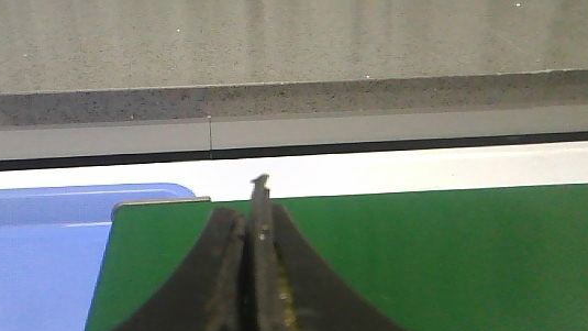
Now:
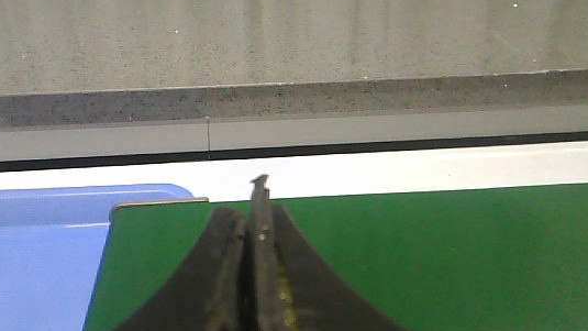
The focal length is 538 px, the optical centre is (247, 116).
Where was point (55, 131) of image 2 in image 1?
[57, 130]
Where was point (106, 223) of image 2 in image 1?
[107, 223]
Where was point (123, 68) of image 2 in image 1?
[125, 67]
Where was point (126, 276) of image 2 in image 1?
[128, 275]
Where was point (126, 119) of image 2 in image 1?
[128, 118]
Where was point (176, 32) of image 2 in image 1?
[178, 31]
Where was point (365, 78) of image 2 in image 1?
[367, 77]
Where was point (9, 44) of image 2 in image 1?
[10, 43]
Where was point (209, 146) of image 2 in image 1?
[211, 145]
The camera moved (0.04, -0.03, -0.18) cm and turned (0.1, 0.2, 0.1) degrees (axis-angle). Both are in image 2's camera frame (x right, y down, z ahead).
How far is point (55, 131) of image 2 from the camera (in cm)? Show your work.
Same point in image 1: (57, 130)
Lens distortion: small
With the camera's turn undone = (57, 130) rotated by (-0.1, -0.2, -0.1) degrees = (55, 131)
Shift in x = 55 - 55 = 0 px, too small to triangulate
Estimated depth: about 59.7 cm
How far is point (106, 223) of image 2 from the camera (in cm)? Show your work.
Same point in image 1: (107, 223)
Lens distortion: small
With the camera's turn undone = (107, 223) rotated by (-0.1, -0.2, -0.1) degrees = (105, 224)
Shift in x = 105 - 106 = -1 px, too small to triangulate
Estimated depth: about 51.9 cm
